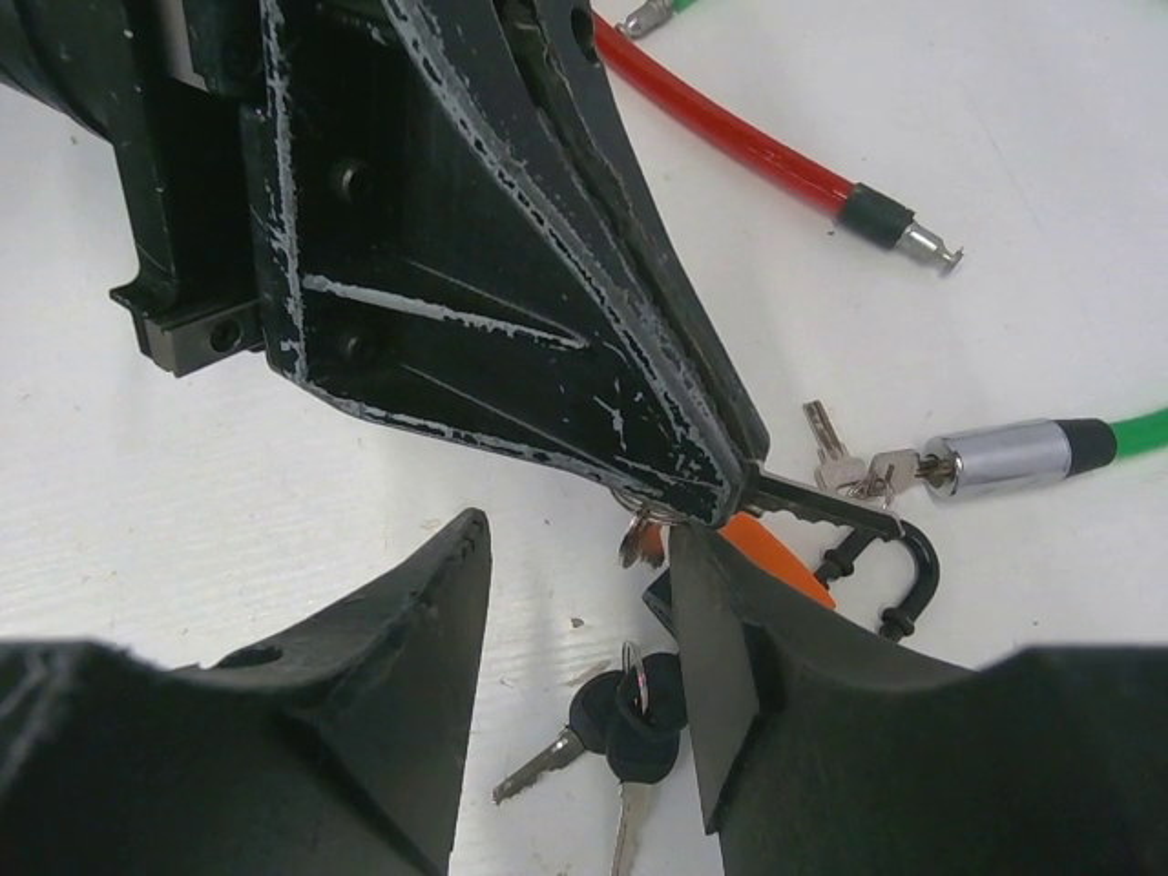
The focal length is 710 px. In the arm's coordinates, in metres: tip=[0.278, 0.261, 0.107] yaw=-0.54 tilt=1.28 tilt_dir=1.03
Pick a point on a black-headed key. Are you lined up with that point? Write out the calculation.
Black-headed key: at (594, 703)
Going straight down, the gripper lands at: (589, 605)
Gap right in the image ≈ 0.001 m
Gap up in the image ≈ -0.031 m
Image right, in the arm's axes = (cos(yaw), sin(yaw)) = (cos(-0.54), sin(-0.54)) = (0.858, -0.514)
Image up, in the arm's axes = (-sin(yaw), cos(yaw)) = (0.514, 0.858)
Move = gap right · image right + gap up · image up = 0.001 · (0.858, -0.514) + (-0.031) · (0.514, 0.858) = (-0.015, -0.027) m
Goal = tip + move = (0.278, 0.261) + (-0.015, -0.027) = (0.263, 0.234) m
Length of the move = √((-0.015)² + (-0.027)²) = 0.031 m
Lined up (within 0.02 m)? 0.031 ≥ 0.02, so no
